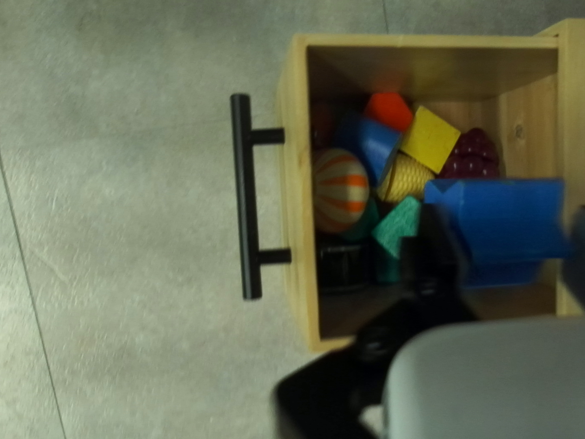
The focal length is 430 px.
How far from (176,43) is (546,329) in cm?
33.8

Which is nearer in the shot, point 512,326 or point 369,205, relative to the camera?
point 512,326

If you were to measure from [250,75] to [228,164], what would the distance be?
73 mm

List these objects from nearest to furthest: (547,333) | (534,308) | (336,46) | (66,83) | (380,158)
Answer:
(547,333)
(336,46)
(534,308)
(380,158)
(66,83)

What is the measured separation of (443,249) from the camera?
0.397 ft

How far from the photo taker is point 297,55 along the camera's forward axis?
20.7 cm

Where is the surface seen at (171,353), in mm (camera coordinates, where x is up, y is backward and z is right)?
(-106, -353, -95)

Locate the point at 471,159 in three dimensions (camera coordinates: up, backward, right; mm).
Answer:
(46, -323, 138)

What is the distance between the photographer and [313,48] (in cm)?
21.0

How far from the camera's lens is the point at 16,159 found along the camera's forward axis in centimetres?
33.4

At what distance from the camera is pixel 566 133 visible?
21.4 centimetres

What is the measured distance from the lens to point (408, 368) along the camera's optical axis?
7.3 cm

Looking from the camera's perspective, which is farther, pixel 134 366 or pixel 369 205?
pixel 134 366

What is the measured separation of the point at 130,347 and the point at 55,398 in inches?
2.52

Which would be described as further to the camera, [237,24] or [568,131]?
[237,24]

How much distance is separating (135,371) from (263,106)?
0.763 feet

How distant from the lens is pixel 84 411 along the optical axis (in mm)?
346

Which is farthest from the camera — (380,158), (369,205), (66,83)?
(66,83)

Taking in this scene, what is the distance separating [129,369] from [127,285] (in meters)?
0.066

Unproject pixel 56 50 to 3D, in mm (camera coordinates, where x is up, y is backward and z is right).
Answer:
(124, -334, -172)

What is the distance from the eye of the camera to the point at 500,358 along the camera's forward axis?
0.071 m

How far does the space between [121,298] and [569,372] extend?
1.089 feet

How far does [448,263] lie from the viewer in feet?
0.378
